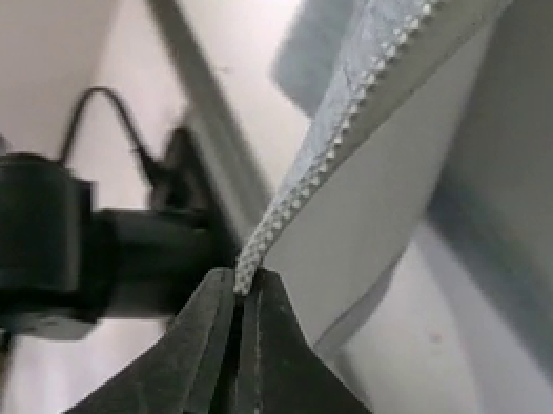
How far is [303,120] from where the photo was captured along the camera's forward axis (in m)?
0.42

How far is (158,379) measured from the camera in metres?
0.09

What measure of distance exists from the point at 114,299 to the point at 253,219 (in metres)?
0.09

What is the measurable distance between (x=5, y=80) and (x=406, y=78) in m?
0.64

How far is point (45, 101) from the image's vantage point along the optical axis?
2.393 feet

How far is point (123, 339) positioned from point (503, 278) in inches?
16.00

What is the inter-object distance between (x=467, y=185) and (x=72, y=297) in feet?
0.69

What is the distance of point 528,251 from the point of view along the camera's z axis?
10.37 inches

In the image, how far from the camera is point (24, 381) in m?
0.92

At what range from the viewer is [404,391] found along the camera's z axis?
0.33 m

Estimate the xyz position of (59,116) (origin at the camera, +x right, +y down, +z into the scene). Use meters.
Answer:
(-0.196, -0.082, 0.744)

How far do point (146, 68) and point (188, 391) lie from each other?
0.55 metres

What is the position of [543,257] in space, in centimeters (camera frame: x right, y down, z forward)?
(8.3, 1.6, 25.8)

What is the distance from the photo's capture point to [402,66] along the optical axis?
12.0cm

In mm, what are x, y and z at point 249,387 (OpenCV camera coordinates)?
(-3, 20, 92)

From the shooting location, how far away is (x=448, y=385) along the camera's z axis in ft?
0.99

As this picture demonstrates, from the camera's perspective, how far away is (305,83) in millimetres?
353
